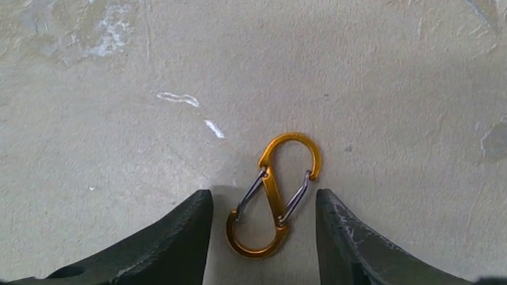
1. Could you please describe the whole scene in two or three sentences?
An orange-gold, S-shaped double-ended carabiner with two wire gates lies on a worn, grey-beige surface marked with pale scuffs and a few dark specks. Two black gripper fingers reach in from the bottom of the photo, one on each side of the carabiner.
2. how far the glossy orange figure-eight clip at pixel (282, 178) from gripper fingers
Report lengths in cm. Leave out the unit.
1.1
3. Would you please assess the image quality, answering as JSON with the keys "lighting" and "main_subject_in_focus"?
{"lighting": "soft and fairly even", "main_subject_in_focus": true}
